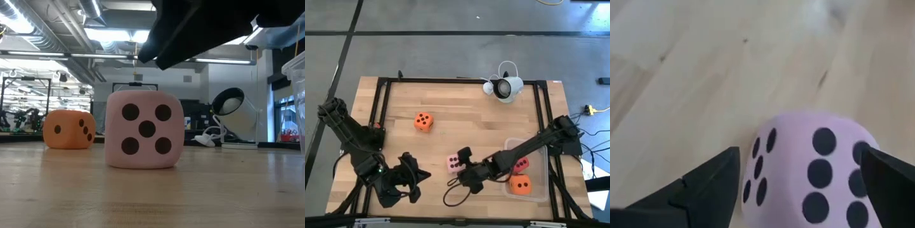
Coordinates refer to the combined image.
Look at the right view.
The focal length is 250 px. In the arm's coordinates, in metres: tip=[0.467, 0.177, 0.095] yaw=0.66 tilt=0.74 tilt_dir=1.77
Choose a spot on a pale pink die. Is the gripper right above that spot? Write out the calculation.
Pale pink die: pixel (815, 177)
Spot straight below the gripper: (761, 168)
Gap right in the picture ~ 0.023 m
Gap up in the picture ~ -0.006 m
Picture right, in the arm's axes = (cos(yaw), sin(yaw)) = (cos(0.66), sin(0.66)) = (0.790, 0.613)
Picture up, in the arm's axes = (-sin(yaw), cos(yaw)) = (-0.613, 0.790)
Move = gap right * picture right + gap up * picture up = 0.023 * (0.790, 0.613) + (-0.006) * (-0.613, 0.790) = (0.022, 0.009) m
Target = tip + move = (0.467, 0.177) + (0.022, 0.009) = (0.489, 0.186) m
Length of the move = sqrt(0.022**2 + 0.009**2) = 0.024 m
Lined up (within 0.02 m)? 0.024 >= 0.02, so no
